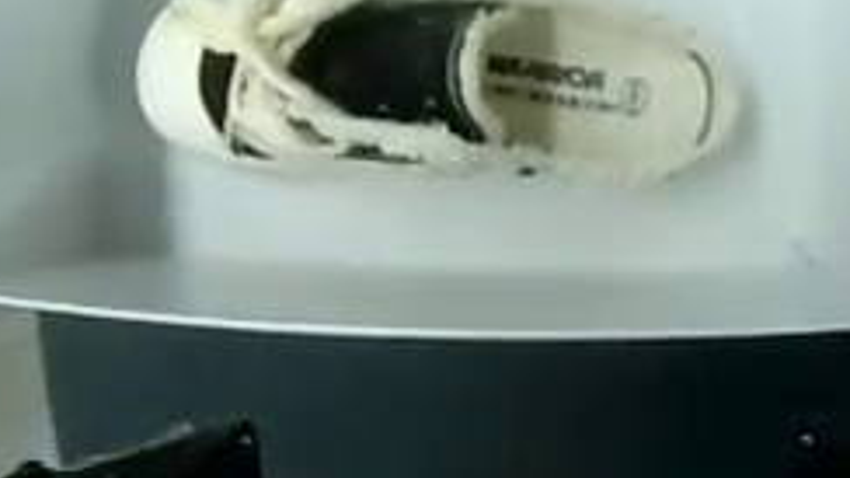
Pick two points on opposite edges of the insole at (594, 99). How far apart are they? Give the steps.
Real size ~ 5.9 cm
Opposite edges: (580, 158), (613, 26)
Size in the image = sqrt((613 - 580)**2 + (158 - 26)**2) = 136 px
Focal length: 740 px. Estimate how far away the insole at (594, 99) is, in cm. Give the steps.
Distance = focal length * real size / size in the image = 740 * 5.9 / 136 = 32.1 cm
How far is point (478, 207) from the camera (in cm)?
34.2
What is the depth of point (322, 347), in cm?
34.1
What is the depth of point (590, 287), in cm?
28.8
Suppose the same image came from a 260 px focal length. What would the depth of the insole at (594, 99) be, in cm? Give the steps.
Distance = focal length * real size / size in the image = 260 * 5.9 / 136 = 11.3 cm
